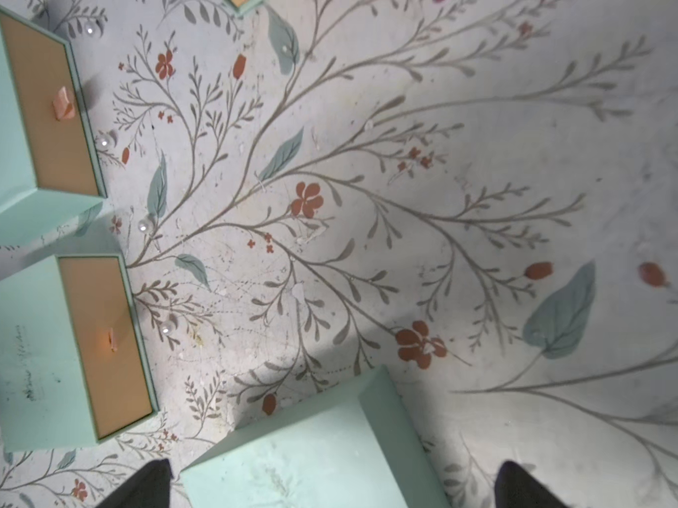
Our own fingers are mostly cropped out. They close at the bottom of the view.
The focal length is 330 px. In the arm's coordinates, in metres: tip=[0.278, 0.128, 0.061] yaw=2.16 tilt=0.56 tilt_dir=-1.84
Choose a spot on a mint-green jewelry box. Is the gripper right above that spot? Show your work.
Mint-green jewelry box: pixel (14, 161)
Spot straight below the gripper: (355, 453)
Offset right in the picture ≈ -0.182 m
Offset up in the picture ≈ 0.108 m
Picture right, in the arm's axes = (cos(yaw), sin(yaw)) = (cos(2.16), sin(2.16)) = (-0.556, 0.831)
Picture up, in the arm's axes = (-sin(yaw), cos(yaw)) = (-0.831, -0.556)
Move = offset right × picture right + offset up × picture up = -0.182 × (-0.556, 0.831) + 0.108 × (-0.831, -0.556) = (0.011, -0.211) m
Goal = tip + move = (0.278, 0.128) + (0.011, -0.211) = (0.289, -0.083) m
Distance to move = √(0.011² + (-0.211)²) = 0.211 m
Lined up (within 0.02 m)? 0.211 ≥ 0.02, so no
